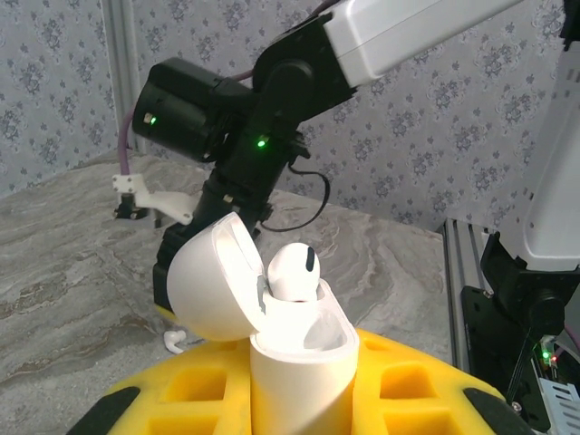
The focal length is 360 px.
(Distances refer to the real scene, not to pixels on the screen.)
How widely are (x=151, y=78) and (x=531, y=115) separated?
23.62 inches

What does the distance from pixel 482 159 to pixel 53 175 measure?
2.658 ft

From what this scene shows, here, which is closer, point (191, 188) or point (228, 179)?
point (228, 179)

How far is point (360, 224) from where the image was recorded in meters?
0.648

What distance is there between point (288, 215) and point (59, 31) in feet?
1.705

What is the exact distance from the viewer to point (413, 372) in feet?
0.228

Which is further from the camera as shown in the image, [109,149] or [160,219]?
[109,149]

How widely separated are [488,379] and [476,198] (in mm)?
387

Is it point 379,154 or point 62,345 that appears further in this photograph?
point 379,154

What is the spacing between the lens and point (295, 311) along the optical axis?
0.274 ft

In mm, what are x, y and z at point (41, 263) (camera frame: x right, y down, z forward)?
(-331, 59, 460)

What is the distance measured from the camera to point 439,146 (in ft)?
2.144

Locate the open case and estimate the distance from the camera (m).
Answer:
(294, 358), 0.062 m

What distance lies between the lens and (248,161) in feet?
0.933

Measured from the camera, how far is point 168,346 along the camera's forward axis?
378 mm

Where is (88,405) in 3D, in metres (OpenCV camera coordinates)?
(-0.187, 0.170, 0.319)

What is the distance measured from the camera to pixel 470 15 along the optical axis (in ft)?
0.774

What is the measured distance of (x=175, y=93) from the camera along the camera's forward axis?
26.9 centimetres
